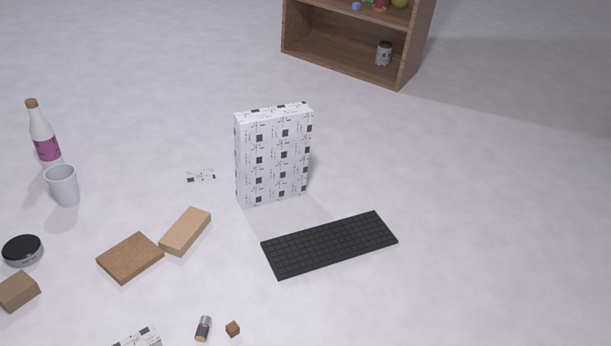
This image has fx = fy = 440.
[INFO] deeper of the box near (130, 257) and the spot at pixel (1, 91): spot at pixel (1, 91)
[INFO] the spot at pixel (52, 184) ↔ the battery near (203, 329) distance (centimetres): 58
[INFO] the card near (200, 175) z-depth (centimetres): 139
[INFO] the spot at pixel (385, 21) farther than the spot at pixel (3, 285) by (centimetres): 78
[INFO] the battery near (203, 329) observed depth (centimetres): 96
[INFO] farther from camera (the spot at pixel (268, 97) vs the spot at pixel (181, 248)): spot at pixel (268, 97)
